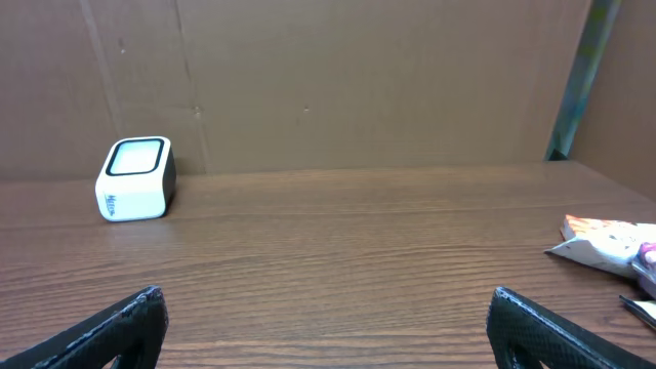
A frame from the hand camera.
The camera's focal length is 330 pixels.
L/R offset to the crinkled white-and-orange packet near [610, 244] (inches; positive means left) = -12.2
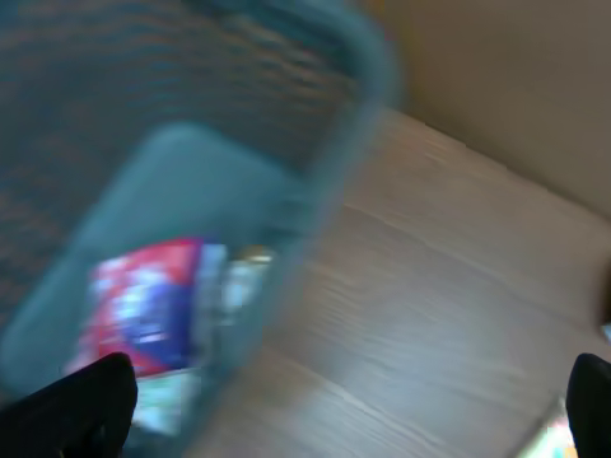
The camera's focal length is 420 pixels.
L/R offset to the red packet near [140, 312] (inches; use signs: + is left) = 7.3
